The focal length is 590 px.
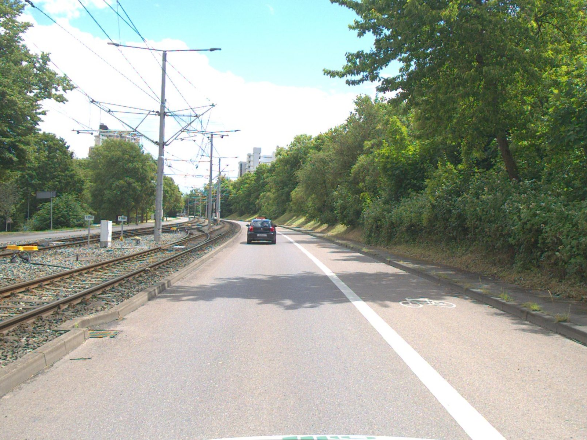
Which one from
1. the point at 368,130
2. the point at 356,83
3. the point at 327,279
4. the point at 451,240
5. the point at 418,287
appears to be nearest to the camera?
the point at 418,287

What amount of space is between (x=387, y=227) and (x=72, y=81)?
23316mm

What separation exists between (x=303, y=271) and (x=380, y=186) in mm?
19741

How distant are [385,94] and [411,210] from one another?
30.8ft

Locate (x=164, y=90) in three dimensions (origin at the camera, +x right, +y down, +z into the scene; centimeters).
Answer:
(-755, -721, 3466)

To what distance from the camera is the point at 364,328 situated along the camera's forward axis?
8.38 m

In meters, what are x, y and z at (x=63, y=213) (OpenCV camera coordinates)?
(-20.54, -0.59, 53.14)

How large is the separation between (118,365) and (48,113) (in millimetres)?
36630

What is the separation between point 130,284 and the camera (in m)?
13.3

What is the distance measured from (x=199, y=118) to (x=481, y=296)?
25723mm

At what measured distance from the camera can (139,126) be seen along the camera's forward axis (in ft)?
112

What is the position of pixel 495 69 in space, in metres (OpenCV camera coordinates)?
(4.71, -3.34, 13.77)

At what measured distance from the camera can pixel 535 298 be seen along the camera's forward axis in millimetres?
10668

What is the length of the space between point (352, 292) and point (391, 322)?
11.7ft

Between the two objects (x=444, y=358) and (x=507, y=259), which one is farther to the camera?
(x=507, y=259)

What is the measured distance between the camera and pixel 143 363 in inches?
246

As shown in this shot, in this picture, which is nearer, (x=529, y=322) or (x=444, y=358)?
(x=444, y=358)

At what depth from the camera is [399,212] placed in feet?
88.8

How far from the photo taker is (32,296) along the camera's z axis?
1132cm

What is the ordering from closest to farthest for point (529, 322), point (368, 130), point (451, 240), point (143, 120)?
point (529, 322) < point (451, 240) < point (143, 120) < point (368, 130)

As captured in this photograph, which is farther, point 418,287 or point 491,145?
point 491,145

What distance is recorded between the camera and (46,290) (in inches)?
479

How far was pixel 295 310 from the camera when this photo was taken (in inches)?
389
